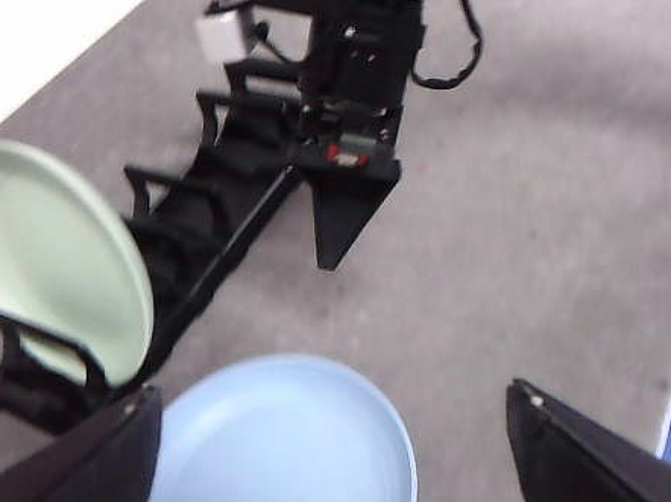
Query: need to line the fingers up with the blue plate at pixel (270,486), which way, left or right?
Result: left
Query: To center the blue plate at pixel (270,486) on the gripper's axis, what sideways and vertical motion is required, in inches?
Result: left 1.7 inches, then down 9.1 inches
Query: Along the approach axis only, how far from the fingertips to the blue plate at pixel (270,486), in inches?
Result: 10.9 inches
